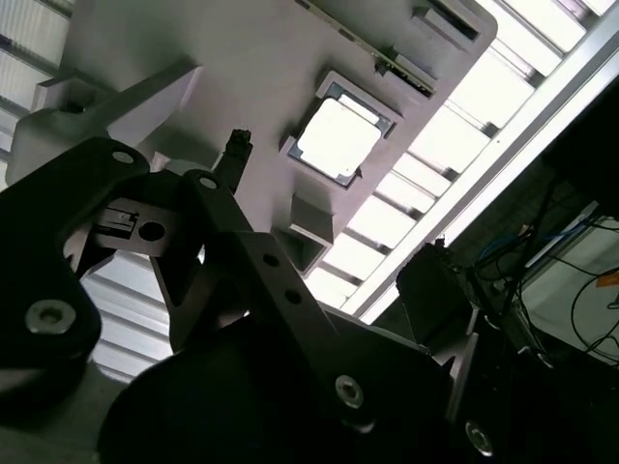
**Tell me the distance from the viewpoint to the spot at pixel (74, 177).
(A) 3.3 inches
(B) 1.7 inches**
A

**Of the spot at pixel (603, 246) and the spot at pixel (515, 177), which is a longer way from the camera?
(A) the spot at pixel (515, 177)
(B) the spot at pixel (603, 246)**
B

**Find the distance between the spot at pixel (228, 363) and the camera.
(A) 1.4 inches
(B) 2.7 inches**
B

